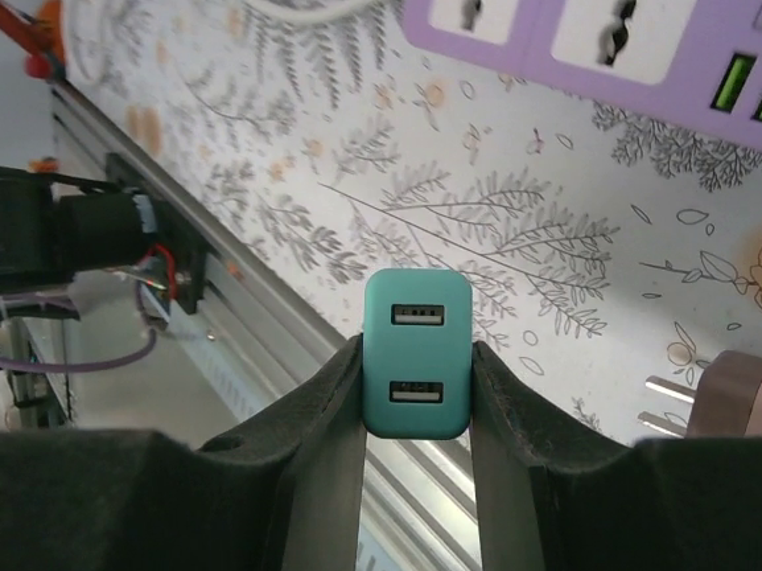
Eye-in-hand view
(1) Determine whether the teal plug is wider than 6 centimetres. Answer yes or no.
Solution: no
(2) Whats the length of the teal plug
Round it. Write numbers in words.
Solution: four centimetres
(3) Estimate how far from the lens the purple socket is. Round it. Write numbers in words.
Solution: thirteen centimetres
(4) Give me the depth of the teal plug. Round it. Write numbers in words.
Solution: twelve centimetres
